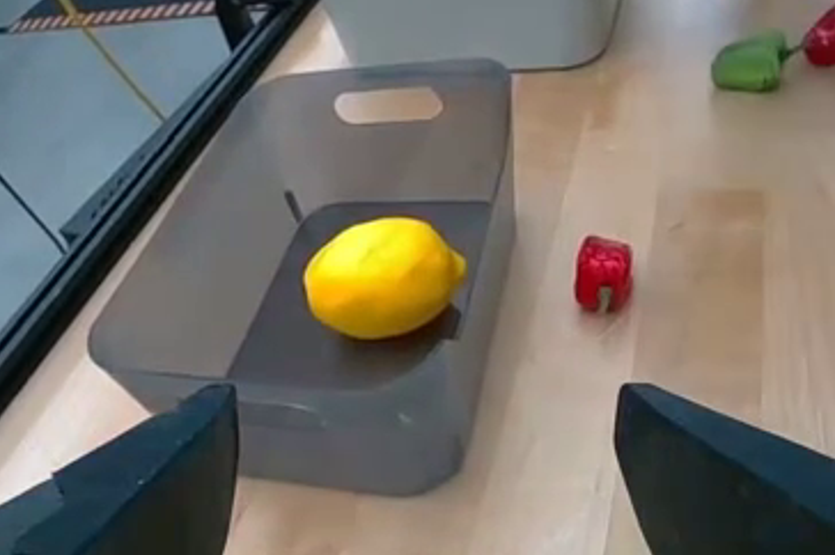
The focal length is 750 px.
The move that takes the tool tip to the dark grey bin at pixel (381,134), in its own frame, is 0 centimeters left, 0 centimeters up and 30 centimeters forward.
